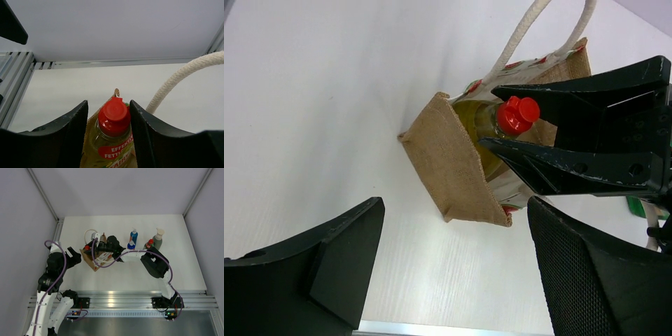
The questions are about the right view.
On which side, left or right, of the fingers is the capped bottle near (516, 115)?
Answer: Right
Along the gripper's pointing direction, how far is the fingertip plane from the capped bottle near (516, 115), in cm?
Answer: 9.2cm
